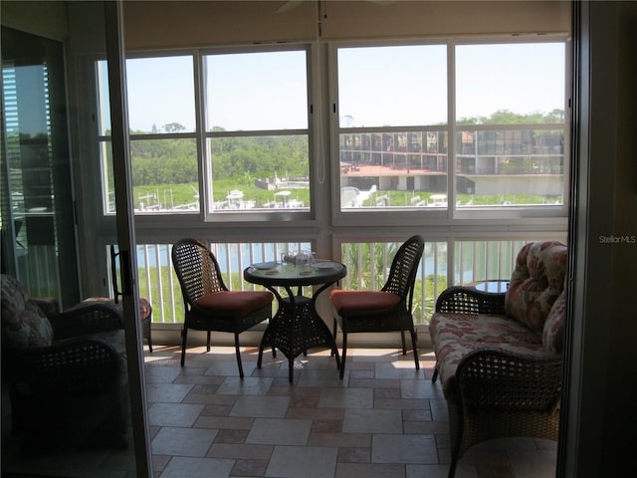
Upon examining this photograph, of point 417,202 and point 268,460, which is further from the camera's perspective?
point 417,202

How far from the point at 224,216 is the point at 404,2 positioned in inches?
83.6

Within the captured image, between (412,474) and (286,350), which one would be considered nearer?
(412,474)

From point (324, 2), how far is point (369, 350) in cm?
263

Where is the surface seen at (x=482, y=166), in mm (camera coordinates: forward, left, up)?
(4312, -1260, 556)

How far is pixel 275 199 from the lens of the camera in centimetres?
451

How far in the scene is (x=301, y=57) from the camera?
14.1 ft

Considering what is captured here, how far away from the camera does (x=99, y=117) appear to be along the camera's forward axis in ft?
6.67

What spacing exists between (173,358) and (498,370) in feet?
8.70

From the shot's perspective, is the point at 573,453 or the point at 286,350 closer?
the point at 573,453

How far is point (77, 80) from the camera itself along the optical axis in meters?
2.02

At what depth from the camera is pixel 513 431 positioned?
251 cm

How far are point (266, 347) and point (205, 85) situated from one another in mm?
2091

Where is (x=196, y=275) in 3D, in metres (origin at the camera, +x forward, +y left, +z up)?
(4.15, 0.90, -0.27)

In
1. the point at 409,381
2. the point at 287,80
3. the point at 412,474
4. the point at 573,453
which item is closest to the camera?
the point at 573,453

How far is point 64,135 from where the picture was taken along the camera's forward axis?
202 cm

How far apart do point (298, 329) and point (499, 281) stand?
142 centimetres

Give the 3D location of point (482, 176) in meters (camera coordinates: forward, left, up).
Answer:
(4.33, -1.27, 0.48)

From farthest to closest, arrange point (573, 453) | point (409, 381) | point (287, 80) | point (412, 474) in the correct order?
point (287, 80) > point (409, 381) > point (412, 474) > point (573, 453)

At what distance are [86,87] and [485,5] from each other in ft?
10.0

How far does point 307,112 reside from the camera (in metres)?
4.34

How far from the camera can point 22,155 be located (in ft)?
6.37

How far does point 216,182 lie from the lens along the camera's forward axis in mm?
4551
